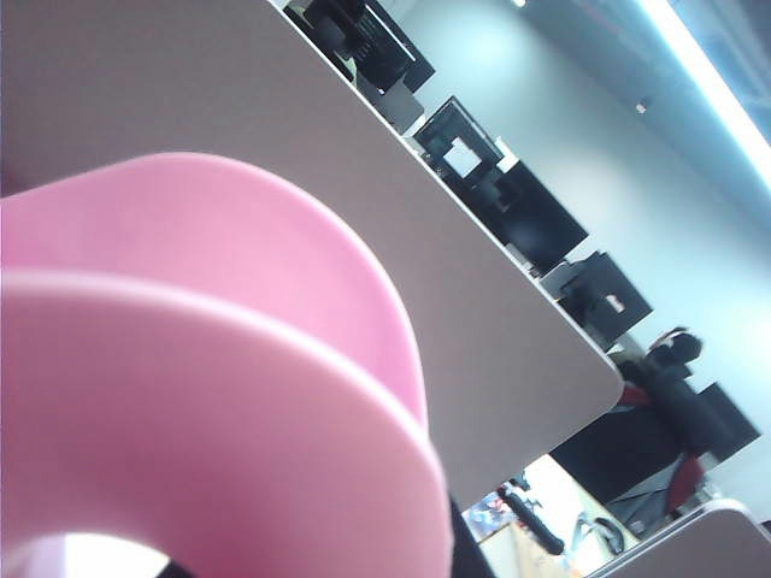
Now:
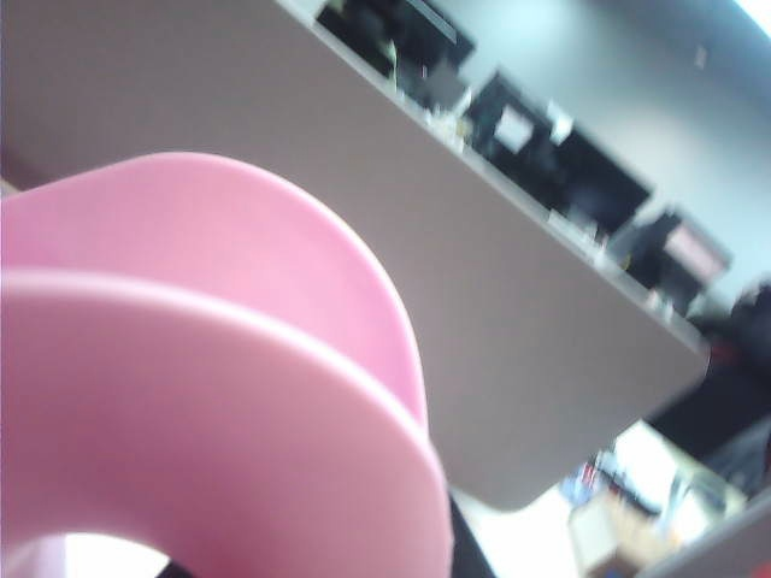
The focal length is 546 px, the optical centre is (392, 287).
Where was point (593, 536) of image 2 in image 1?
[497, 566]
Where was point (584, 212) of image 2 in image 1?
[521, 252]
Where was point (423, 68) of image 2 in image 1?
[379, 85]
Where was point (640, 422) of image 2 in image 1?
[549, 454]
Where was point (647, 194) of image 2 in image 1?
[582, 235]
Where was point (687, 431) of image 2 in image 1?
[595, 467]
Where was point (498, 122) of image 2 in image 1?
[448, 148]
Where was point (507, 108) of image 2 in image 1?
[459, 137]
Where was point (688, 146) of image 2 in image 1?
[621, 196]
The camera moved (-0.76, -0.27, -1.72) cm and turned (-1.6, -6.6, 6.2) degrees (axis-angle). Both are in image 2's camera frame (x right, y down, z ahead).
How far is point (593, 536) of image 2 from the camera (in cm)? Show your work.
Match in image 1: (497, 566)
Lens distortion: small
With the camera's turn undone = (497, 566) rotated by (1.6, 6.6, -6.2) degrees = (592, 539)
Parallax in y = 539 - 536 = 3 px, too small to triangulate
Depth by eye: about 77.0 cm
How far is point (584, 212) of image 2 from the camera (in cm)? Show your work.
Match in image 1: (521, 252)
Lens distortion: small
With the camera's turn undone = (521, 252) rotated by (1.6, 6.6, -6.2) degrees = (584, 217)
Parallax in y = 217 - 212 = 5 px, too small to triangulate
Depth by eye: about 342.1 cm
